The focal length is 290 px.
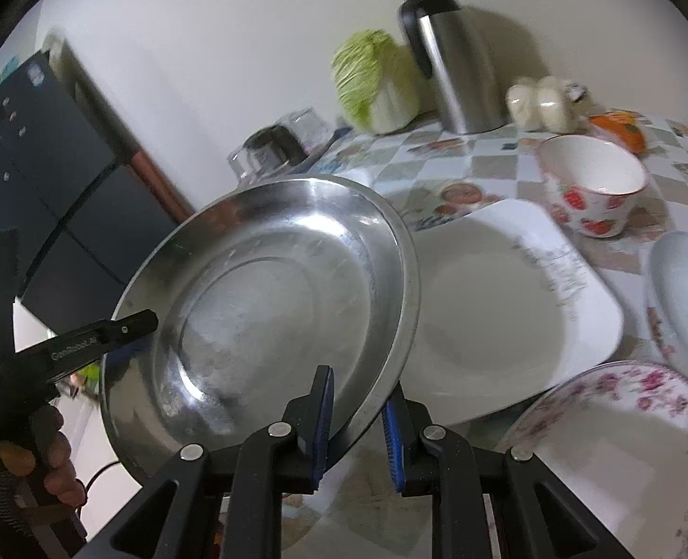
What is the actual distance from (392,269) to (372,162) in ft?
1.196

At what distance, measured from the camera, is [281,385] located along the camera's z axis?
0.482 feet

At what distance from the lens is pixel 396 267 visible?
0.133 meters

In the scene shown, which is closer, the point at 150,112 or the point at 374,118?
the point at 374,118

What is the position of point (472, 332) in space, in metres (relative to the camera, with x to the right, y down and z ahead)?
(0.092, 0.037, 0.190)

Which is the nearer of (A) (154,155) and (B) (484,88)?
(B) (484,88)

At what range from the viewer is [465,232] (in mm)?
235

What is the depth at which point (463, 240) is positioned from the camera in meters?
0.233

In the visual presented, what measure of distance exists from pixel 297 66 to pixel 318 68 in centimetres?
5.6

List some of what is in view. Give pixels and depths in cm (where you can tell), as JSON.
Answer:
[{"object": "strawberry bowl", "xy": [593, 185]}, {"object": "white bowl", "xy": [686, 297]}, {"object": "square white dish", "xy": [503, 316], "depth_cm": 18.7}, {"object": "flowered plate", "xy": [631, 456]}]

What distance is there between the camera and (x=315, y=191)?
19.6cm

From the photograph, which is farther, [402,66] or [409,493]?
[402,66]

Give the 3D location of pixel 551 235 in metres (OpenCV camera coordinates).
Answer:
(0.168, -0.039, 0.190)

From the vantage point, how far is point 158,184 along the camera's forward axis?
4.051 ft

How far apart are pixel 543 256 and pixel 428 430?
0.637 ft

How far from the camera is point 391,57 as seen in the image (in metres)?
0.384

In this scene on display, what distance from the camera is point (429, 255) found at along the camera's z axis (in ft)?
0.782

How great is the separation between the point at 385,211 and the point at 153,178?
5.043 feet
